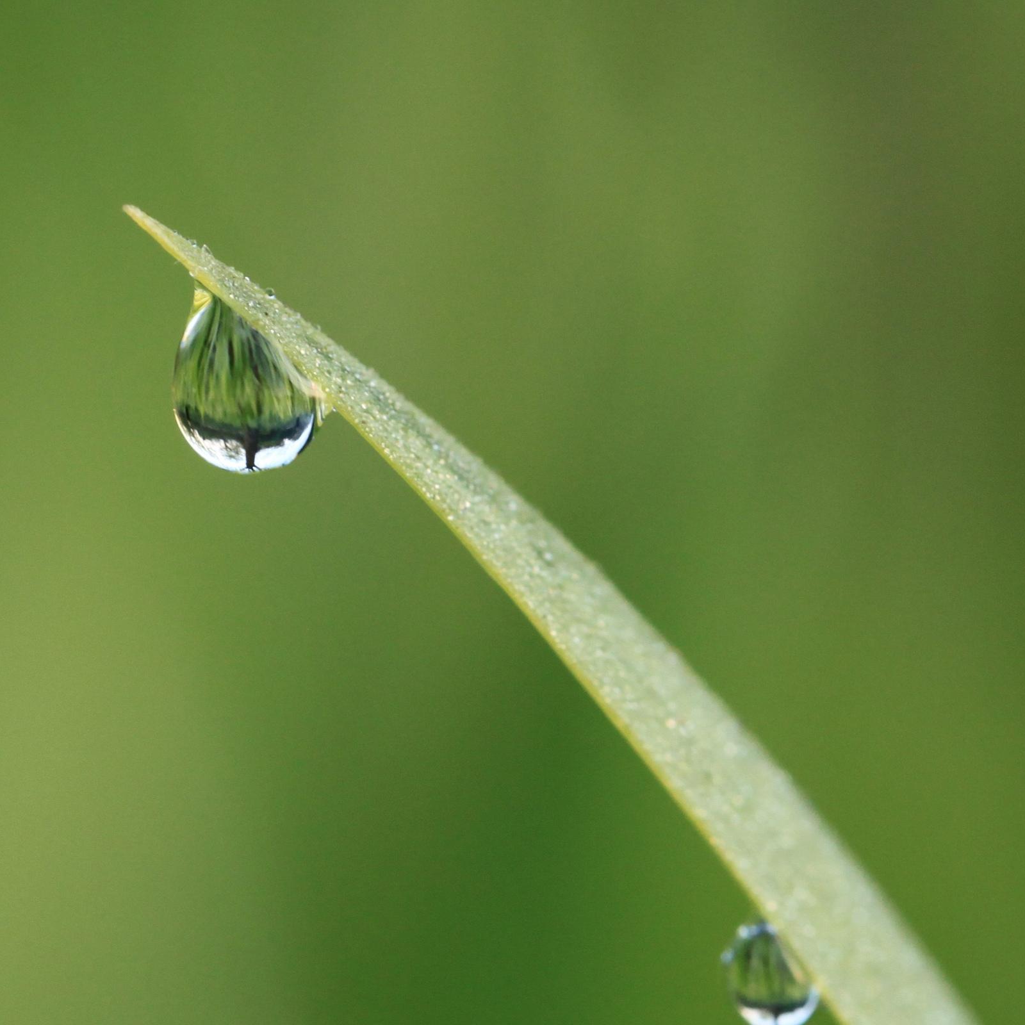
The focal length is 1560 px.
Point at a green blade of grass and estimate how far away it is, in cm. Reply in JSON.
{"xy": [631, 686], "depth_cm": 3.2}
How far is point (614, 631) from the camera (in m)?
0.033
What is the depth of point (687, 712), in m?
0.032
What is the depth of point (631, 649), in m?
0.033
